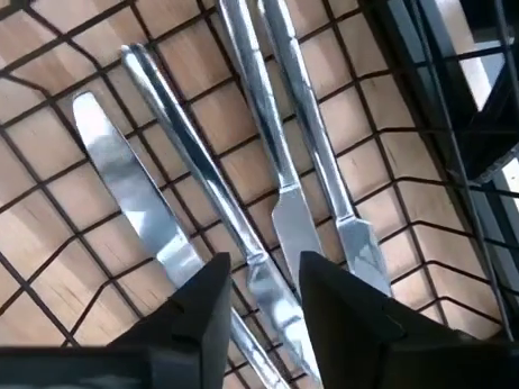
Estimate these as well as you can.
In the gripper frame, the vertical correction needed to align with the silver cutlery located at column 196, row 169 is 1 cm up.
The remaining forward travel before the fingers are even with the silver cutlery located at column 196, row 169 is 7 cm.
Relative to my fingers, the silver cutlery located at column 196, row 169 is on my left.
